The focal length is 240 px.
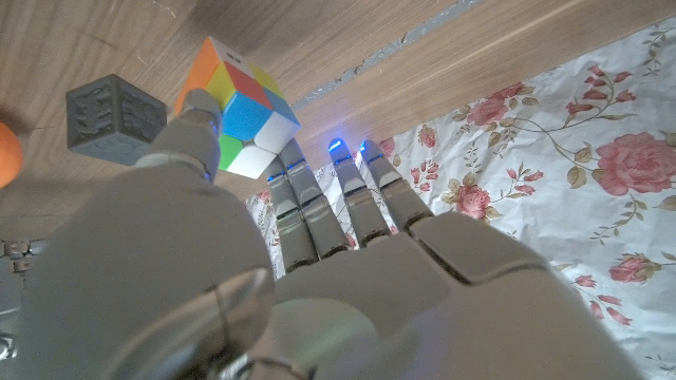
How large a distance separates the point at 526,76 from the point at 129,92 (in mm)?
557

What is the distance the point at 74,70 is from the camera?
7.84 inches

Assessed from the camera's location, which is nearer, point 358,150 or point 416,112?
point 416,112

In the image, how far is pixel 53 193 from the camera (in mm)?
405

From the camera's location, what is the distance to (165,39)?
0.192 meters

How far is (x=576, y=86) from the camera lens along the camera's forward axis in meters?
0.377

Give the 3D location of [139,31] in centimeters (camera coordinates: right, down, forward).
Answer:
(-14.7, -11.6, 18.1)

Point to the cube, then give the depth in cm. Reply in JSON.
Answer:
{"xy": [238, 105], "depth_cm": 11.9}

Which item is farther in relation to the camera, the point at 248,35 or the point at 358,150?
the point at 358,150

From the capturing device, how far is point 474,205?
418mm

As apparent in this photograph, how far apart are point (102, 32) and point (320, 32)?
0.168 m

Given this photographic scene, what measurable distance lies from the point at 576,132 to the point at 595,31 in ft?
0.405

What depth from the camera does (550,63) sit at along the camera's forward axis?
14.79 inches

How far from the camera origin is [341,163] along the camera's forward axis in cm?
15.7

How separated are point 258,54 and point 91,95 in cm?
15.2

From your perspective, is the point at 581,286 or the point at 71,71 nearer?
the point at 71,71

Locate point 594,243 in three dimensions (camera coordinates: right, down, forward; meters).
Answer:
(0.369, 0.062, 0.334)

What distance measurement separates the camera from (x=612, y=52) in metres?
0.362
